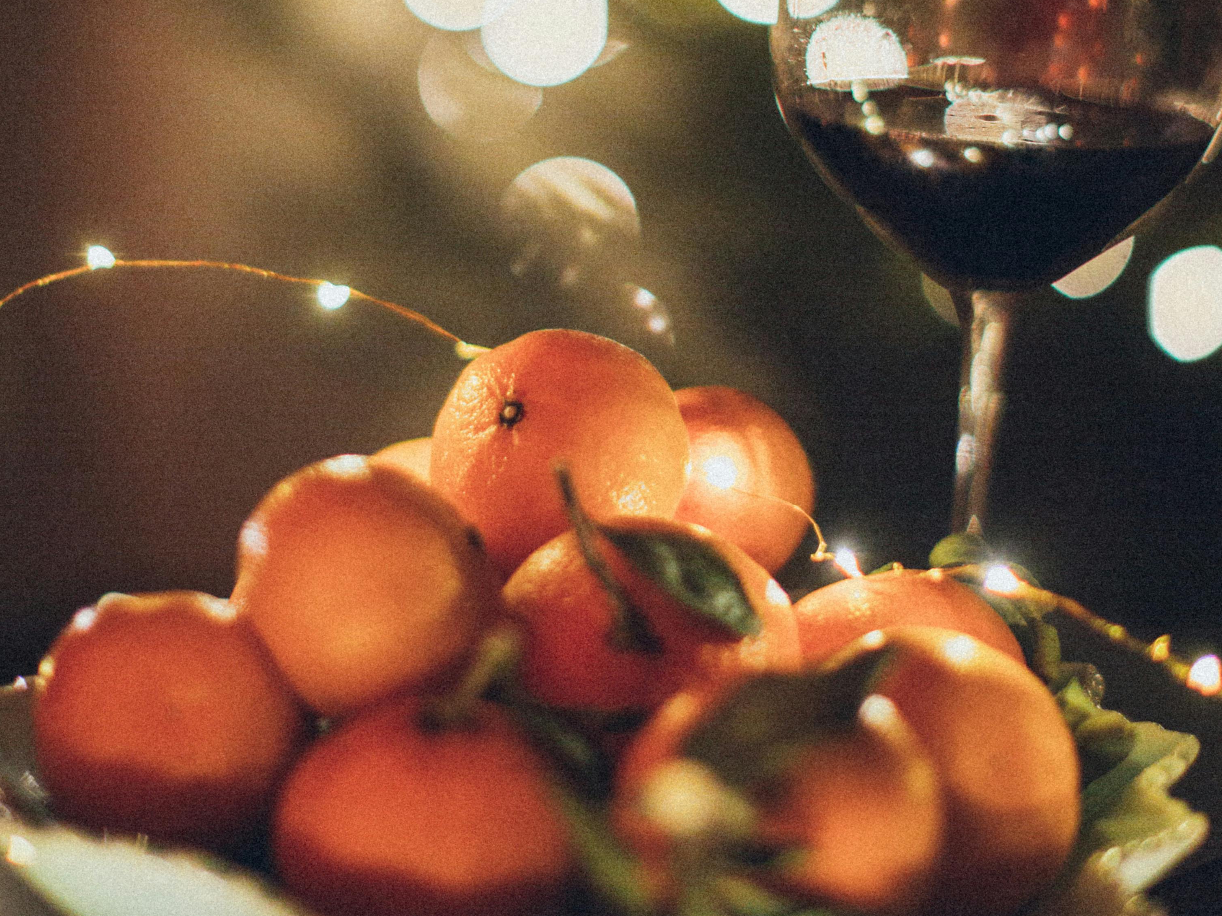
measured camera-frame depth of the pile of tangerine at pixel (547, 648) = 58.8 centimeters.
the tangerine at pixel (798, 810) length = 5.9 centimeters.
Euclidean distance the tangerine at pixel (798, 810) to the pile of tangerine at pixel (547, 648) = 8.5 centimeters.
